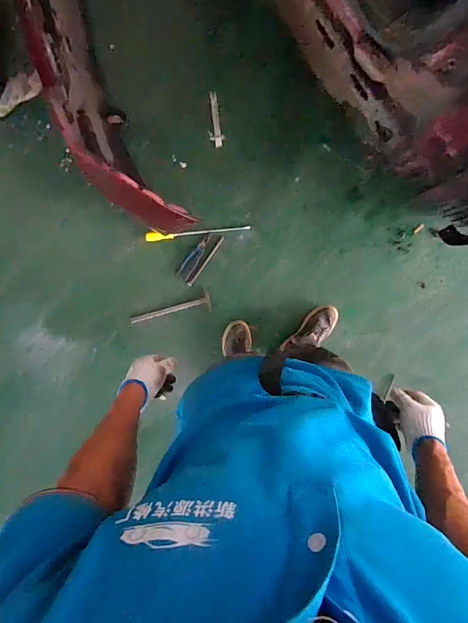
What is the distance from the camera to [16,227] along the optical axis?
147.3 cm

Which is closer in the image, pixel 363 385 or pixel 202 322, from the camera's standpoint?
pixel 363 385

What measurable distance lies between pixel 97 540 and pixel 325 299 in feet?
4.180

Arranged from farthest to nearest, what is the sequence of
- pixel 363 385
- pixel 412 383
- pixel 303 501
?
pixel 412 383
pixel 363 385
pixel 303 501

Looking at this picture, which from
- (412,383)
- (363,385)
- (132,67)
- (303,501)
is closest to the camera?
(303,501)

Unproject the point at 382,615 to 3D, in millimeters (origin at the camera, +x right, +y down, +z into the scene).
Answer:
(76, 154, 186)

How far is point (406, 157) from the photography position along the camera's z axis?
0.955 m

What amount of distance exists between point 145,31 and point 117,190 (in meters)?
0.533

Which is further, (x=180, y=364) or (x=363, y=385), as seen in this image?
(x=180, y=364)

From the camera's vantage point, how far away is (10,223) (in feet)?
4.837

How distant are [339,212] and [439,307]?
1.749 ft

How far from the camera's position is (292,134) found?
1334mm

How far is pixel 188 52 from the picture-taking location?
127.8cm

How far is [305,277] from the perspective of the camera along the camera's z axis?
141.8 cm

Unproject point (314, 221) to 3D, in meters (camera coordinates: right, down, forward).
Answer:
(0.298, -0.334, 1.357)

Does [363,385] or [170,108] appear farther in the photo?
[170,108]

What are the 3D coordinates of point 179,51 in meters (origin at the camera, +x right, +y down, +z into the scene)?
(-0.187, -0.901, 1.269)

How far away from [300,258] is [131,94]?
850 millimetres

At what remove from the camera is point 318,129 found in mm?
1283

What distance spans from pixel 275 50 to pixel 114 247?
2.923ft

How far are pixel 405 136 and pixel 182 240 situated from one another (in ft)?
2.592

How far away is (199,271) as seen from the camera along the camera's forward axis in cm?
140.4

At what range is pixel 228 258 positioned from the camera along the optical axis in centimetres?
141.1
